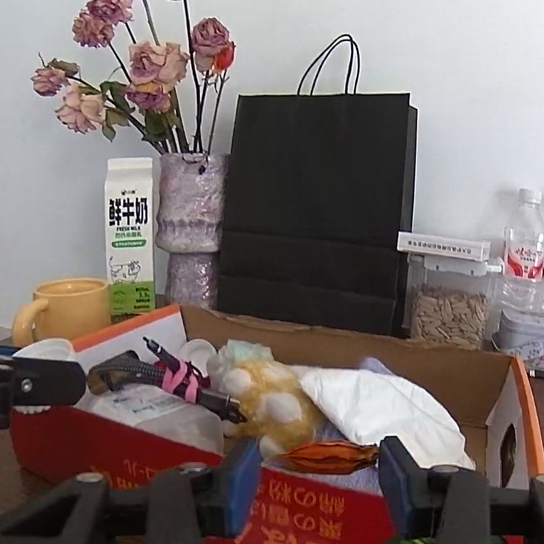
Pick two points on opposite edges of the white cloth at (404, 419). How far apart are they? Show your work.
Physical size ≈ 10.3 cm
Endpoints: (300, 382), (464, 441)
Apparent size = √((464 − 300)² + (441 − 382)²) = 174 px
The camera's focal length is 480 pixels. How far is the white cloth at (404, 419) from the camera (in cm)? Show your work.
Distance from the camera = focal length × physical size / apparent size = 480 × 10.3 / 174 = 28.4 cm
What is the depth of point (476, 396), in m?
0.393
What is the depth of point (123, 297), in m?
0.666
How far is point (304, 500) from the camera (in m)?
0.202
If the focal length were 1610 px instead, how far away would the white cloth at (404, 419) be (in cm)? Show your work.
Distance from the camera = focal length × physical size / apparent size = 1610 × 10.3 / 174 = 95.3 cm
